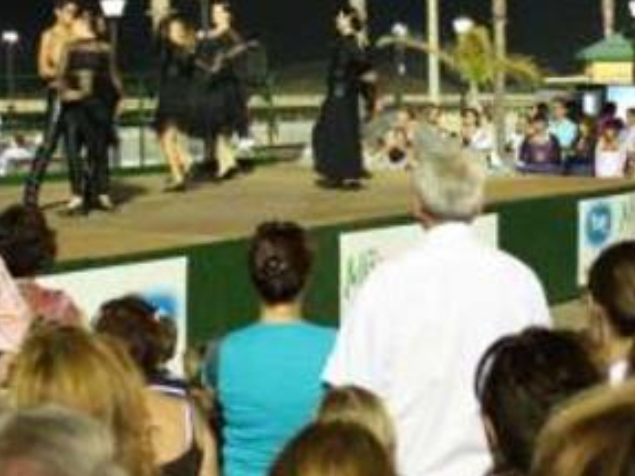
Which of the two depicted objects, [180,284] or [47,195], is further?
[47,195]

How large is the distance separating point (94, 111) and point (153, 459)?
986 cm

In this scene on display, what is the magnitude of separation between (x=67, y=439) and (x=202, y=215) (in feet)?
41.1

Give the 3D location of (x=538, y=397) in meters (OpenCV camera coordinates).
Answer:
(0.57, 0.41, 3.79)

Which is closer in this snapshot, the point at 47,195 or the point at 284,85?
the point at 47,195

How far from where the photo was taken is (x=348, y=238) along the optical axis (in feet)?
46.3

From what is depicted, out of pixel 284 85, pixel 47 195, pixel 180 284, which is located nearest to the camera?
pixel 180 284

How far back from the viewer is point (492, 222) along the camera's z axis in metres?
16.2

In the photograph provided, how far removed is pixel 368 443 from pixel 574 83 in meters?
43.2

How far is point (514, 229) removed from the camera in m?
17.0

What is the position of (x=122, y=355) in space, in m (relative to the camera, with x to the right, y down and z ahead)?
(-0.52, 0.31, 3.93)

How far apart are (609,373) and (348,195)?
39.2 feet

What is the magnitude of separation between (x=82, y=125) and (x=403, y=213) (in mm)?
3541

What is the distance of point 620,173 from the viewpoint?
2269 cm

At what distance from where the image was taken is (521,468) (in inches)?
145

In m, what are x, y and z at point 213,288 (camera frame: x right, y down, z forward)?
(-0.89, 0.43, 12.46)

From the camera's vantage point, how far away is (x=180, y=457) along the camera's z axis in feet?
15.2

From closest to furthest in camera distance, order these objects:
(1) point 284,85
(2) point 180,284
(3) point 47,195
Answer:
1. (2) point 180,284
2. (3) point 47,195
3. (1) point 284,85

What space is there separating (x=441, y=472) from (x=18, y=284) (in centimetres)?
257

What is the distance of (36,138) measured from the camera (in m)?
23.3

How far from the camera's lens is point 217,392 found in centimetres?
543

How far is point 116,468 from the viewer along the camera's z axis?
1.96 meters
